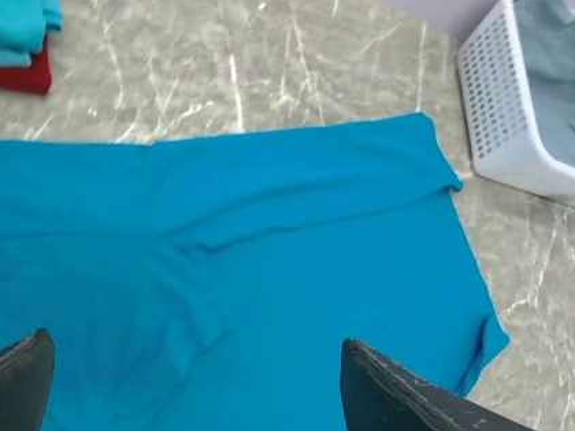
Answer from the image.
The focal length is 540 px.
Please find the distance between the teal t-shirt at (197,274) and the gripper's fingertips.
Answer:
I'd put it at 303 millimeters.
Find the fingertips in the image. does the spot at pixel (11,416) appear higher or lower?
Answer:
The spot at pixel (11,416) is lower in the image.
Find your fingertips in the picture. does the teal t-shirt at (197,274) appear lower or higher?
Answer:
In the picture, the teal t-shirt at (197,274) appears higher than the fingertips.
